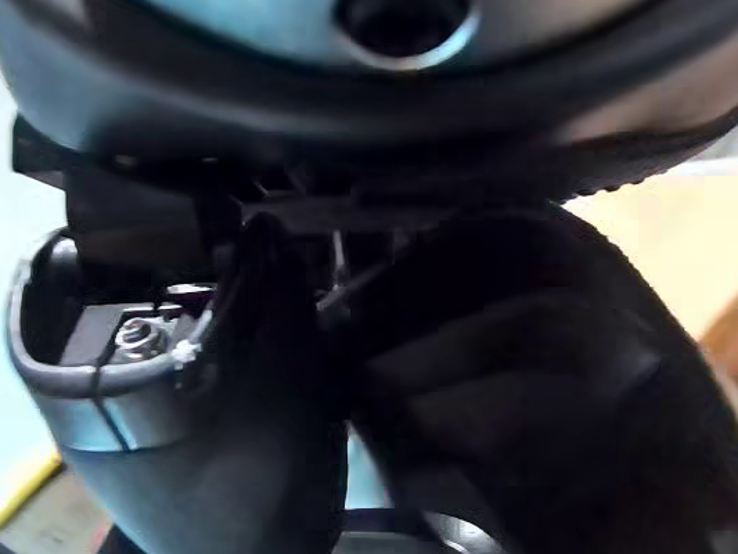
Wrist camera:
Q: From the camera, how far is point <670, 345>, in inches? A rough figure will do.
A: Roughly 3 in from the viewpoint.
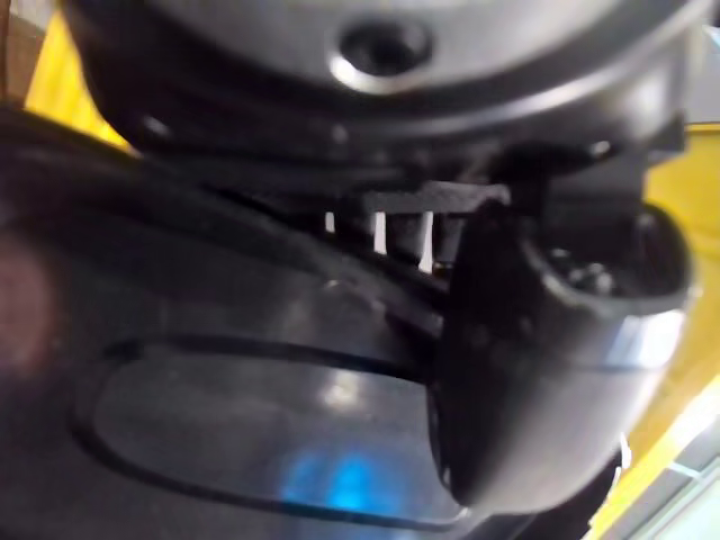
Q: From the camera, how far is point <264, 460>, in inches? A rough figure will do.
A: Roughly 4 in from the viewpoint.
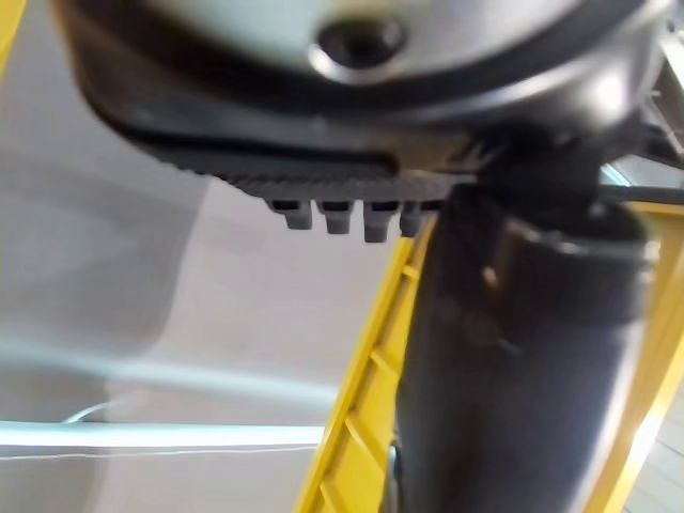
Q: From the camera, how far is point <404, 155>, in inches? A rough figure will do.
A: Roughly 2 in from the viewpoint.
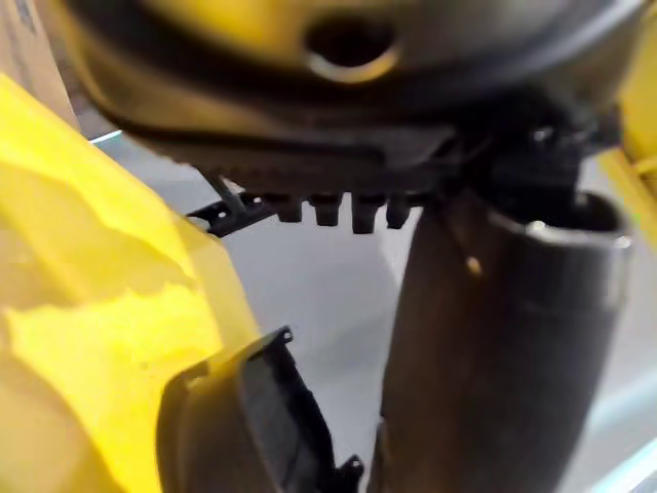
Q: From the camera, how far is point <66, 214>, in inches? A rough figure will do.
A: Roughly 6 in from the viewpoint.
